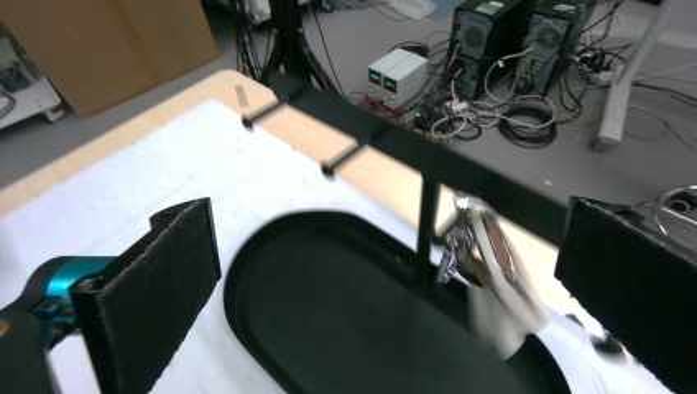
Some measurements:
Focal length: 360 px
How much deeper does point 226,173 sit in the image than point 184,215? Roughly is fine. 0.37 m.
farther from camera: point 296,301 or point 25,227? Point 25,227.
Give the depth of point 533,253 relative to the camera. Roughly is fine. 0.36 m.
